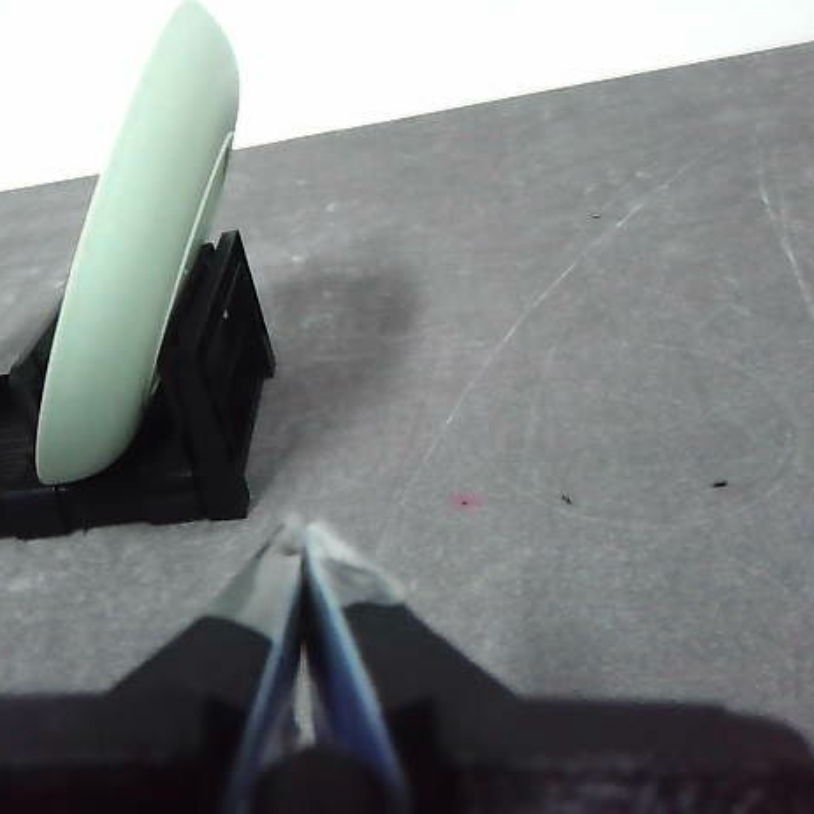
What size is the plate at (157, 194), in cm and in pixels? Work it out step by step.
Physical size ~ 17.5 cm
Opposite edges: (61, 482), (214, 23)
Apparent size = sqrt((214 - 61)**2 + (482 - 23)**2) = 484 px
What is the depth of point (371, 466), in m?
0.34
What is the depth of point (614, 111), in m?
0.63
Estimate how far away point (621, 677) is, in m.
0.23
